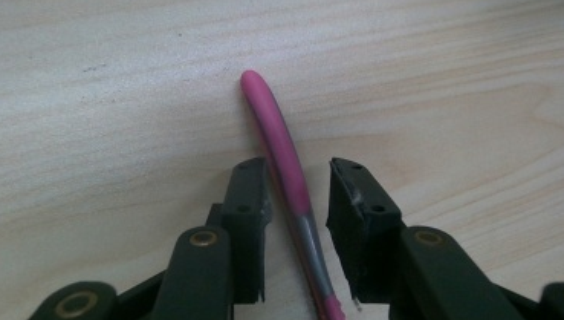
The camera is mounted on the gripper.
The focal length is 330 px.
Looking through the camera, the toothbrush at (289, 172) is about 0.091m away.
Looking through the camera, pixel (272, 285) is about 0.119m away.
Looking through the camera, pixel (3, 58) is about 0.093m away.
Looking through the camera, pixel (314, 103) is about 0.117m away.
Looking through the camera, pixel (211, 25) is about 0.107m away.
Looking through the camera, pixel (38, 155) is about 0.097m away.
